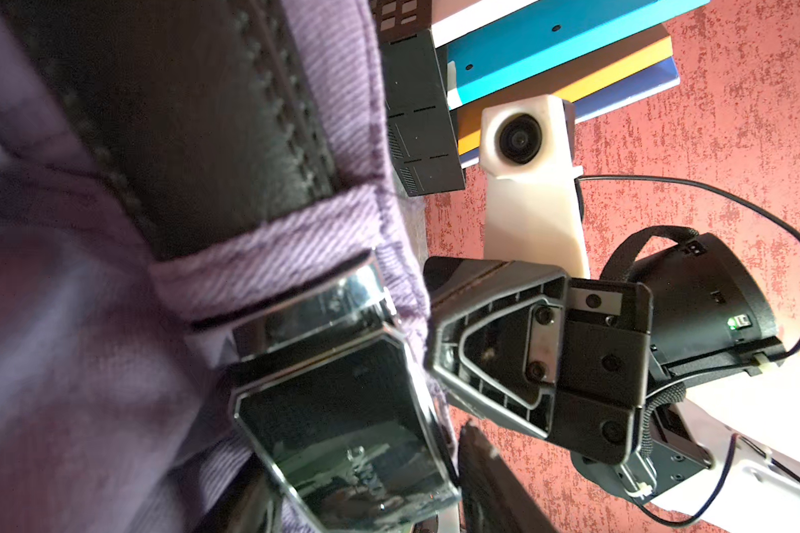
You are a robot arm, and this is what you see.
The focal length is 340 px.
(1) Please tell me the depth of the silver buckle at pixel (381, 478) as seen from the camera.
Solution: 8.0 cm.
(2) In the left-right direction, how far is the silver buckle at pixel (381, 478) from the fingers?
Solution: 0.2 cm to the right.
